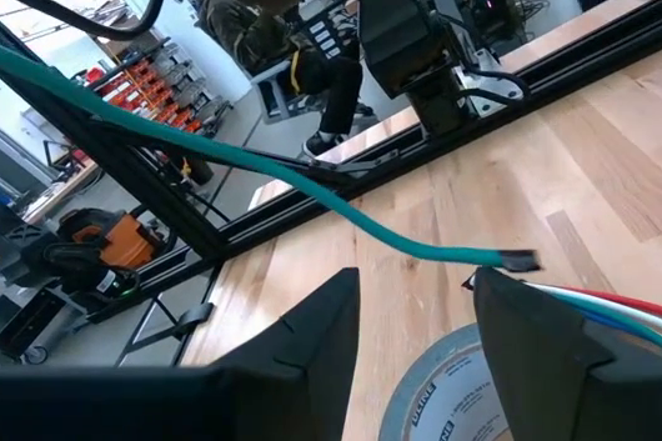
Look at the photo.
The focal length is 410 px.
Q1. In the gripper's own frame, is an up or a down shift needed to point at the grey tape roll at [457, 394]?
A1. Down

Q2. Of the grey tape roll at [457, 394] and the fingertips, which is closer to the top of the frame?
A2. The fingertips

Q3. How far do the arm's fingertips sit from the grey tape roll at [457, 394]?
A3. Approx. 10.9 centimeters

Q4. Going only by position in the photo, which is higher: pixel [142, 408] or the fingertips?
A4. The fingertips

